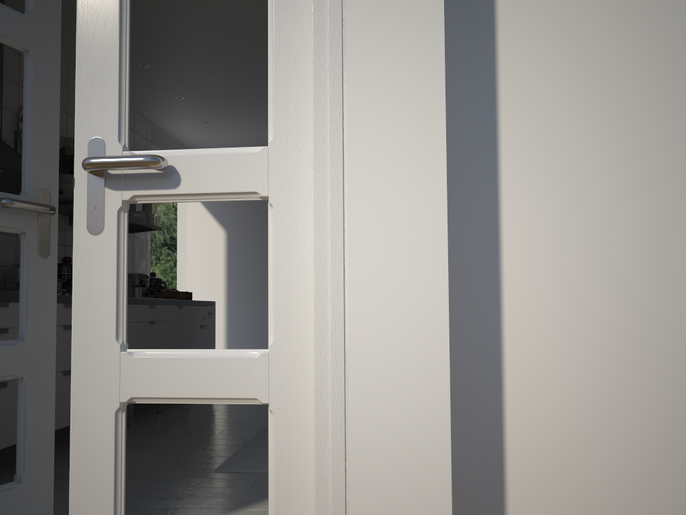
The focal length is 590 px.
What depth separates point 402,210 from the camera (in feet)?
3.89

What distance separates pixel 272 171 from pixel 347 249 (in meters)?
0.25

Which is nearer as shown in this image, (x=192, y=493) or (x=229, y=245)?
(x=192, y=493)

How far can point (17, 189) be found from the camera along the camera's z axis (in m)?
3.47

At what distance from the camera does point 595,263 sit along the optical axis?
1.35 metres

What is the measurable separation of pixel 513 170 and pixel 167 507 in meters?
1.79

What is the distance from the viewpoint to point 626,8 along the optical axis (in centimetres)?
137

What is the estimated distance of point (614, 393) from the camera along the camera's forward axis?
52.3 inches

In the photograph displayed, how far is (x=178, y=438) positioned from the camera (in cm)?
351

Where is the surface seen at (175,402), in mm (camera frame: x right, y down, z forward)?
(-362, 263, 1287)

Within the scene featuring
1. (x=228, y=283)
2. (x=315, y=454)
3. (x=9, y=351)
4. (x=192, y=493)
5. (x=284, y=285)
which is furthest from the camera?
(x=228, y=283)

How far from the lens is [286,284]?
1261mm

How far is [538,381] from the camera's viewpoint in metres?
1.35

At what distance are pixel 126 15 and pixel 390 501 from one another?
120cm

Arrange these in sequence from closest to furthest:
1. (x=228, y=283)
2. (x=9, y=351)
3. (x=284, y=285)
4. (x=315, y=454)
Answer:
1. (x=315, y=454)
2. (x=284, y=285)
3. (x=9, y=351)
4. (x=228, y=283)

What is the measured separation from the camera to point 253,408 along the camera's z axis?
4.54 metres

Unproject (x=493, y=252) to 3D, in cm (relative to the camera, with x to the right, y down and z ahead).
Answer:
(35, -7, 137)

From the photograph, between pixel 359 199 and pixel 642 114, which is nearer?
pixel 359 199

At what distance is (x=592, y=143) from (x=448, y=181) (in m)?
0.34

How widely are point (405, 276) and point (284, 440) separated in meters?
0.43

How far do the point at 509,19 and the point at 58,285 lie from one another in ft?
9.19

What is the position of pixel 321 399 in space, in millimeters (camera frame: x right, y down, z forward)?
(-42, 239, 1189)

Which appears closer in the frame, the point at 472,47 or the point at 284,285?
the point at 284,285
